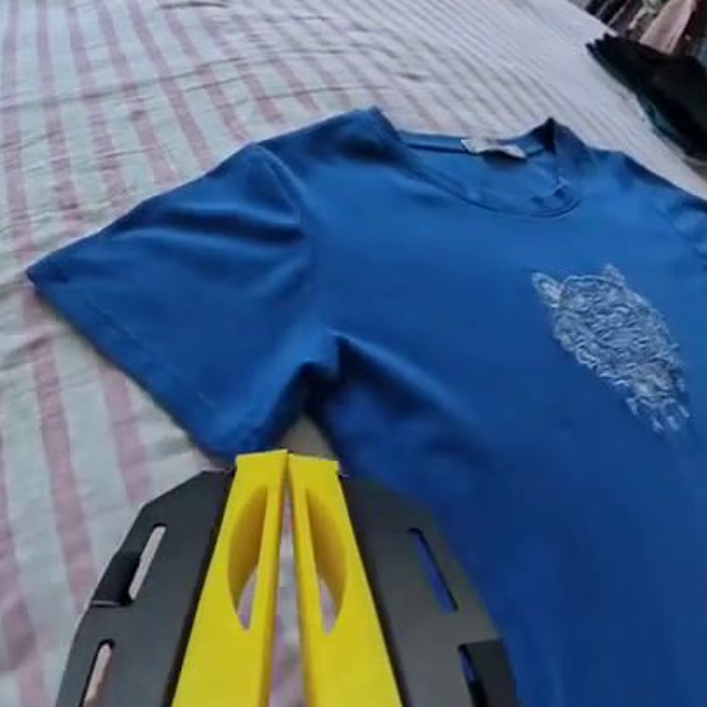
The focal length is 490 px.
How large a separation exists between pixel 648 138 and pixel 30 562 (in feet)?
3.91

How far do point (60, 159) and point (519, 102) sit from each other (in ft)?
2.22

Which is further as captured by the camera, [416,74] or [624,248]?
[416,74]

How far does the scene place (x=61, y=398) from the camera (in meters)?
0.30

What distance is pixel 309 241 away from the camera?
41.8cm

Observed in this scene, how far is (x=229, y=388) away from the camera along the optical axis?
33.0 centimetres

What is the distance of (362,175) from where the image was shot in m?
0.50

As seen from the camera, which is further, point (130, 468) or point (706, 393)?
point (706, 393)

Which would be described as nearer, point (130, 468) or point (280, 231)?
point (130, 468)

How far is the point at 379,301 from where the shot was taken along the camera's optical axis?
0.40 metres

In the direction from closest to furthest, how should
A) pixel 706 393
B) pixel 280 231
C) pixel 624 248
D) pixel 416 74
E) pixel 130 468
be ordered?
pixel 130 468 < pixel 280 231 < pixel 706 393 < pixel 624 248 < pixel 416 74

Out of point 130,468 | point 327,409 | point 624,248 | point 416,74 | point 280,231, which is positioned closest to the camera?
point 130,468

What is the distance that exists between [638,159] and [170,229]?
32.16 inches

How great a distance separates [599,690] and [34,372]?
471mm

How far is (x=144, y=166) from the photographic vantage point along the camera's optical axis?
451mm

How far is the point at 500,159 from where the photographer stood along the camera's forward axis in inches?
23.85

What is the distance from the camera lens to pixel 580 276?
51.3 centimetres

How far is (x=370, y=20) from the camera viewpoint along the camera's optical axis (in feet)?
2.60

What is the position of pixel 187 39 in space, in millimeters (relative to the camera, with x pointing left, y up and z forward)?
(212, 462, 618)

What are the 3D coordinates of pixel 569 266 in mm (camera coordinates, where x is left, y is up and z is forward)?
(-234, 100, 516)

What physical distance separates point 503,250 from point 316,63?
0.38m

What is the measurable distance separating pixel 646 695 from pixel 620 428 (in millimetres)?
223

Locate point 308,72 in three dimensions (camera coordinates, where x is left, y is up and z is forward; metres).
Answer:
(0.047, 0.378, 0.616)
